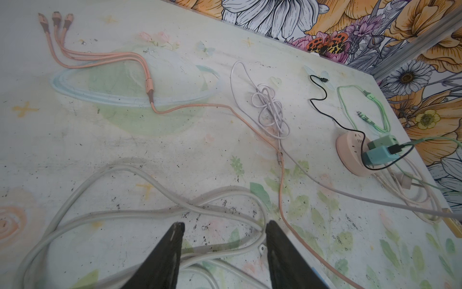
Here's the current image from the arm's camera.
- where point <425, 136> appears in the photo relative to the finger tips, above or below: above
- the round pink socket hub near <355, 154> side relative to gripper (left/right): right
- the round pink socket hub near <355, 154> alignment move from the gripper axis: right: 11.6 inches, down: 4.1 inches
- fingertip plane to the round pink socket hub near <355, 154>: 9.6 inches
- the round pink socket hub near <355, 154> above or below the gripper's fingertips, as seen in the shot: above
